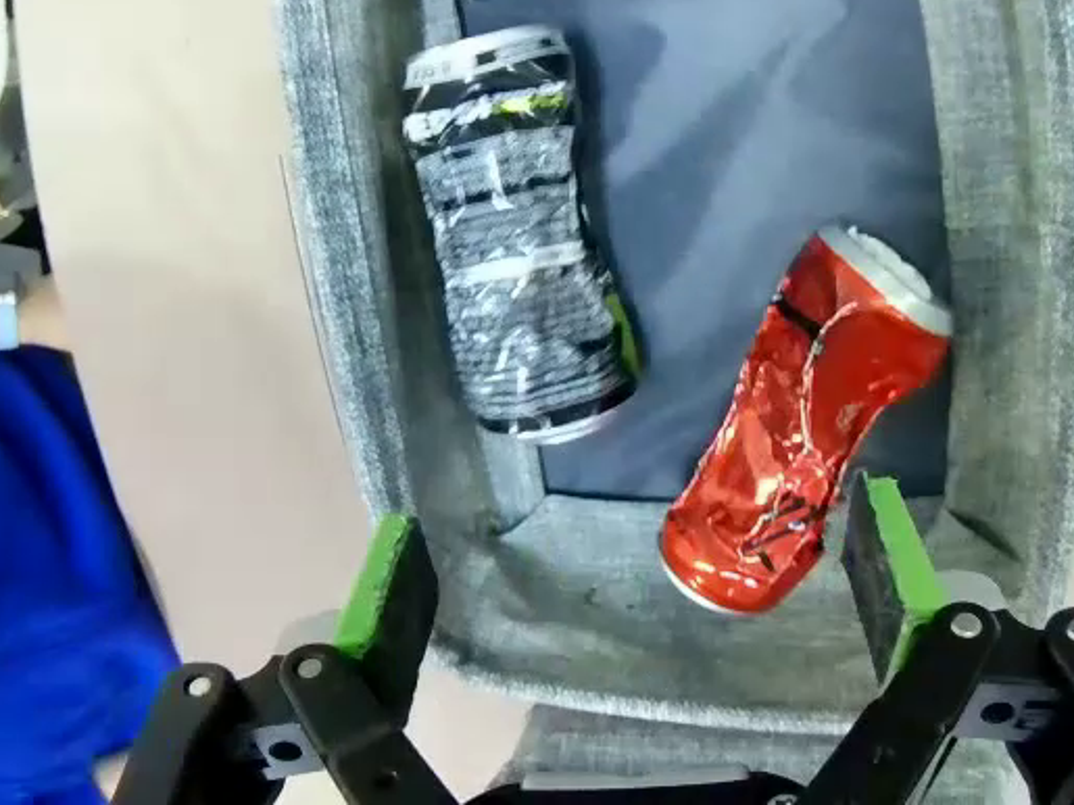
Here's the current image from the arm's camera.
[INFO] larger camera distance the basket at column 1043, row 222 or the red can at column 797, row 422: red can
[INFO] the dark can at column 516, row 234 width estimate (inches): 2
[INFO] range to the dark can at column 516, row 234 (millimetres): 241
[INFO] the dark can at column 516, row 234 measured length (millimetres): 134
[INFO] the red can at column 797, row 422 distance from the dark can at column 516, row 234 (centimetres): 11
